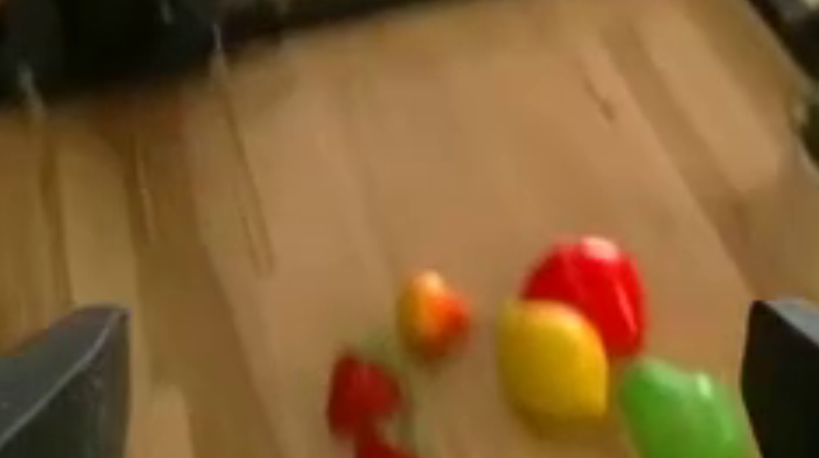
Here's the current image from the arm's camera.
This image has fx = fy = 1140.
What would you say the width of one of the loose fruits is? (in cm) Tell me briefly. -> I'd estimate 4.5 centimetres.
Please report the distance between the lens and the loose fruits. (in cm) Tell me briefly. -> Around 47.1 centimetres.
